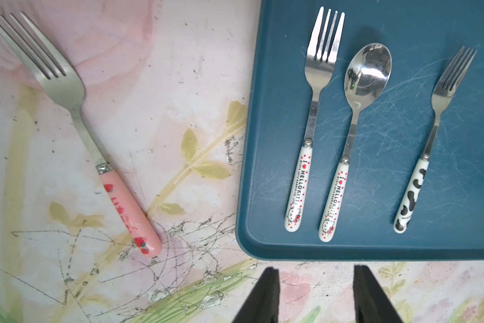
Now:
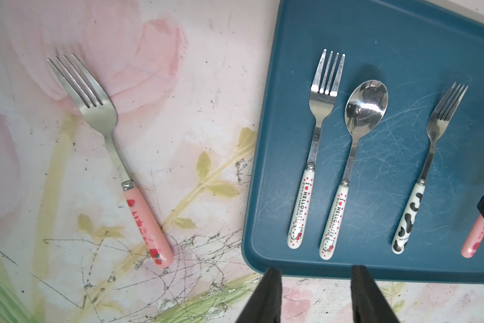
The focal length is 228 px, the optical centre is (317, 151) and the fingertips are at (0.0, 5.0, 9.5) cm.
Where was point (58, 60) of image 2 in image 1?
[5, 21]
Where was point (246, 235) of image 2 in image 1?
[240, 219]
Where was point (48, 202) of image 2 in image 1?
[12, 190]
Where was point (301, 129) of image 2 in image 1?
[296, 101]
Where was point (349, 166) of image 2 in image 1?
[349, 142]
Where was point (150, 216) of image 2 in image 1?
[133, 202]
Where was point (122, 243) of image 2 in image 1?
[103, 233]
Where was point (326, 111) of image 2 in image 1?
[324, 81]
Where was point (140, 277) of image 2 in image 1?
[127, 268]
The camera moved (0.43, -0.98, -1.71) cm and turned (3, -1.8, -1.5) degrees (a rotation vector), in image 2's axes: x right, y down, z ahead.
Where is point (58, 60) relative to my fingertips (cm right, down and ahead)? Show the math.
In image 1: (5, 21)
Lens distortion: small
Without the rotation = (5, 21) rotated by (-3, 1.8, 1.5) degrees = (36, 34)
Parallax in y = 34 - 60 = -26 px
Pixels from centre = 34 - 151 = -117 px
Depth = (focal length * move down - pixels from centre * move ahead) / parallax = (228 * (-0.98) - (-117) * (-1.71)) / (-26) = (-223.44 - 200.07) / (-26) = -423.51 / (-26) = 16.3 cm
Right of the camera ≈ -18.6 cm
Down from the camera ≈ -6.1 cm
Offset = (right, down, depth) - fingertips = (-18.6, -6.1, 16.3) - (0.0, 5.0, 9.5) = (-18.6, -11.1, 6.8) cm
Between the fingers? no
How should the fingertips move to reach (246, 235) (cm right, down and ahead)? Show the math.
In image 1: (240, 219)
Lens distortion: small
Without the rotation = (240, 219) rotated by (-3, 1.8, 1.5) degrees = (245, 229)
Parallax in y = 229 - 235 = -6 px, too small to triangulate
Estimated depth ≈ 22.4 cm
Right of the camera ≈ -7.0 cm
Down from the camera ≈ 7.7 cm
Offset = (right, down, depth) - fingertips = (-7.0, 7.7, 22.4) - (0.0, 5.0, 9.5) = (-7.0, 2.7, 12.9) cm
Between the fingers? no
